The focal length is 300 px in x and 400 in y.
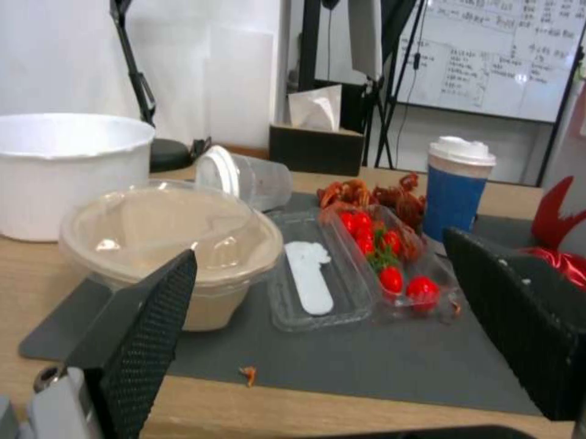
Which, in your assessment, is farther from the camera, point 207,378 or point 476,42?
point 476,42

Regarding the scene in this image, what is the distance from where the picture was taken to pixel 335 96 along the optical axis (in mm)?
709

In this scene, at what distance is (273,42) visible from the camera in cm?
73.2

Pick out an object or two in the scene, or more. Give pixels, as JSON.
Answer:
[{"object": "lidded beige bowl", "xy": [165, 238]}]

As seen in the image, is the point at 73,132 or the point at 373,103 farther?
the point at 373,103

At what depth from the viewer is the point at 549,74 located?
238.8cm

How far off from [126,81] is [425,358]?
83.1 centimetres

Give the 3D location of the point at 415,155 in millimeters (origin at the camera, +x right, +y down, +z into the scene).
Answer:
(1163, -461, 2769)

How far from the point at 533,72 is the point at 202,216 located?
9.999 ft

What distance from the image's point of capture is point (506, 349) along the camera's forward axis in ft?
0.279

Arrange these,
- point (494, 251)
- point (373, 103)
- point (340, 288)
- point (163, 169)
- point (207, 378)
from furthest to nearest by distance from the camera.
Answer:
point (373, 103), point (163, 169), point (340, 288), point (207, 378), point (494, 251)

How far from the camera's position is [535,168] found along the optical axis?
282.4cm

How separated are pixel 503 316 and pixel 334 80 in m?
2.521

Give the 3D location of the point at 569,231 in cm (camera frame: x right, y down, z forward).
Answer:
(43.1, 1.2, 45.5)

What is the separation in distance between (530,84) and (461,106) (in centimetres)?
56.3

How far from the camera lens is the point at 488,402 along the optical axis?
9.35 inches

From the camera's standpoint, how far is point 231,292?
24.8cm

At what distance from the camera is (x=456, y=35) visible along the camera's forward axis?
2.287m
